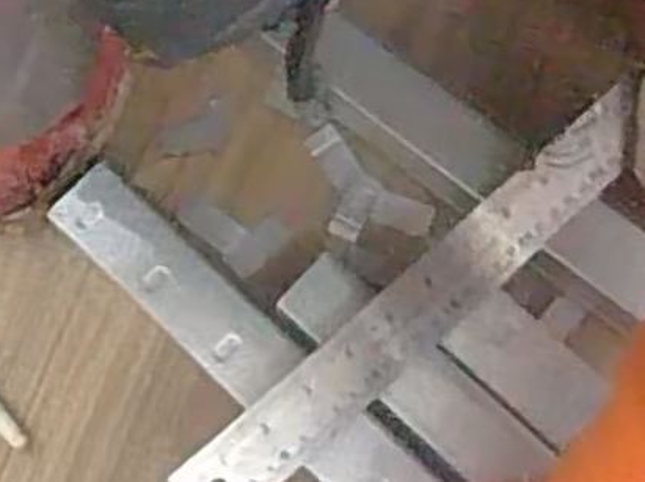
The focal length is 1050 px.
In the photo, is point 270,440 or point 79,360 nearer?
point 270,440

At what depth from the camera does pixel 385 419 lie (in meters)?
0.492

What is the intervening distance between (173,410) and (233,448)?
74 mm

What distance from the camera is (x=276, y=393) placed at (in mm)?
479

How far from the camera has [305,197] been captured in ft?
1.831

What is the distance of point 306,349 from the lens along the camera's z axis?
1.642 feet

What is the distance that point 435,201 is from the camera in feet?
1.841

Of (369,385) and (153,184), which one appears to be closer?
(369,385)

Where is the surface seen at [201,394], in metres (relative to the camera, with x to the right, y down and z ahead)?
(-0.062, 0.079, 0.538)

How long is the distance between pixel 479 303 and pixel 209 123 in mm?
178

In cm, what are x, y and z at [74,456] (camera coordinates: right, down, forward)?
(-12.5, 10.9, 52.8)

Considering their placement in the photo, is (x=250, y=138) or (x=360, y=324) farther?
(x=250, y=138)

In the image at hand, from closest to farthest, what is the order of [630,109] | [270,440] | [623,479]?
[623,479] < [270,440] < [630,109]

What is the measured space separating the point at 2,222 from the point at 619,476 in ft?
1.088

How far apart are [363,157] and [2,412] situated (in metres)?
0.229

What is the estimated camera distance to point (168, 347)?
0.542 m

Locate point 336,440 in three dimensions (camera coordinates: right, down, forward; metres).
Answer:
(0.006, 0.092, 0.488)

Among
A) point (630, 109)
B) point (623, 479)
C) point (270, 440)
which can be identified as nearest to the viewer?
point (623, 479)

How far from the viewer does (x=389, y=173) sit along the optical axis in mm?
565

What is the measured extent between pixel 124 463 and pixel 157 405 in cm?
3.3

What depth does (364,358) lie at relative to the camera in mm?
492

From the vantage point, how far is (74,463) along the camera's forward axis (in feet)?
1.731

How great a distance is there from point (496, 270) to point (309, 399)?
108 mm
